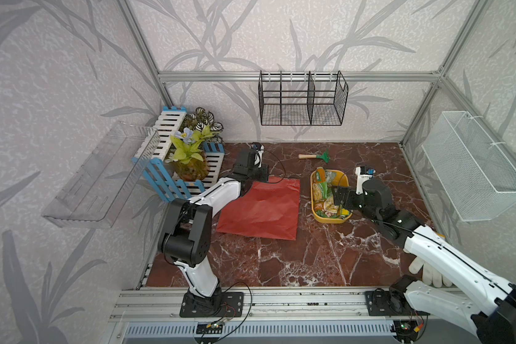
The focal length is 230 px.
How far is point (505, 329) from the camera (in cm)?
38.5
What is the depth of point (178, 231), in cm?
50.3
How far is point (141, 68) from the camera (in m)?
0.883
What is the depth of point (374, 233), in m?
0.916
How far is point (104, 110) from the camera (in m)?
0.711
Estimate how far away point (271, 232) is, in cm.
89.2
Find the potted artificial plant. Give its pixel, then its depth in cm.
(190, 156), 85.0 cm
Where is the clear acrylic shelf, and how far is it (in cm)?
(92, 198), 65.2 cm
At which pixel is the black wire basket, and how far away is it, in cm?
(285, 98), 106.1 cm
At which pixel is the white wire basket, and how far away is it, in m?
(485, 186), 0.630 m
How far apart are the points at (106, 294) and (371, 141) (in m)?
1.298
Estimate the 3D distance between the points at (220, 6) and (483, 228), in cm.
119.4
